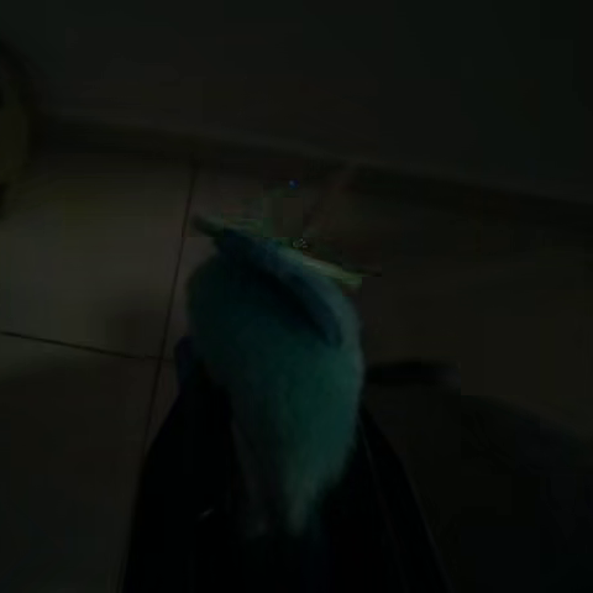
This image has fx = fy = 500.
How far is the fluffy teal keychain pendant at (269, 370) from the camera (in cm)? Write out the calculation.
True size ≈ 2.2 cm
Opposite edges: (218, 385), (359, 346)
Size in the image = √((359 - 218)² + (385 - 346)²) = 146 px
Distance = focal length × true size / size in the image = 500 × 2.2 / 146 = 7.5 cm
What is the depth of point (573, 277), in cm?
72.9
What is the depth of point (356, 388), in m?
0.07
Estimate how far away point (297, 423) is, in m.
0.07
